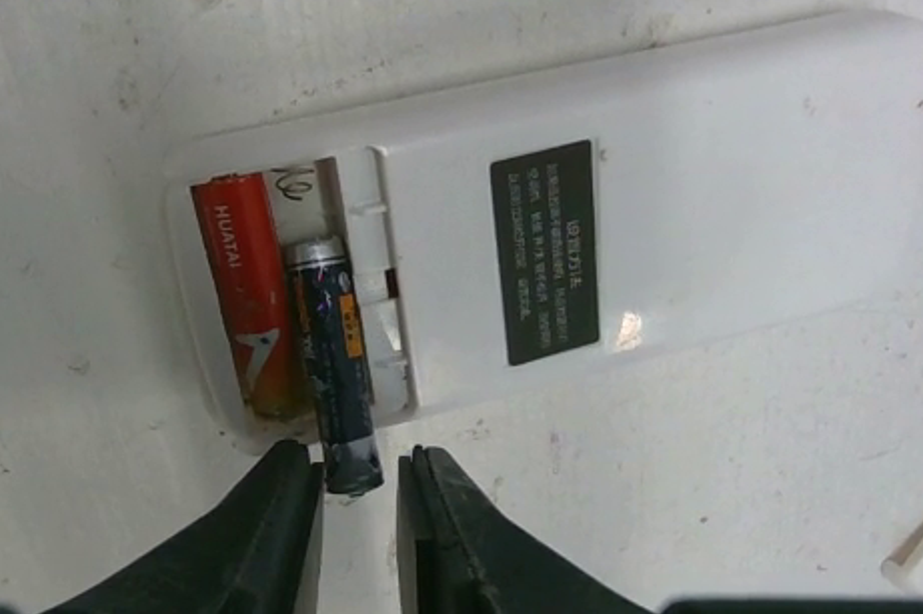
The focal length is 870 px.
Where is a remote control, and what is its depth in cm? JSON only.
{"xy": [673, 211], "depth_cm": 14.4}
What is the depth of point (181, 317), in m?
0.151
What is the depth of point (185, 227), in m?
0.135
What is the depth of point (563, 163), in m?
0.135
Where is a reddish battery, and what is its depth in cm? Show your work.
Pixel: (237, 281)
Endpoints: (221, 306), (287, 290)
Apparent span = sqrt((287 - 221)^2 + (306 - 290)^2) = 68 px
Real span: about 1.1 cm
Distance = focal length * real span / apparent span = 870 * 1.1 / 68 = 14.1 cm
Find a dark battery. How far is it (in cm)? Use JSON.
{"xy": [339, 361], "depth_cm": 13.9}
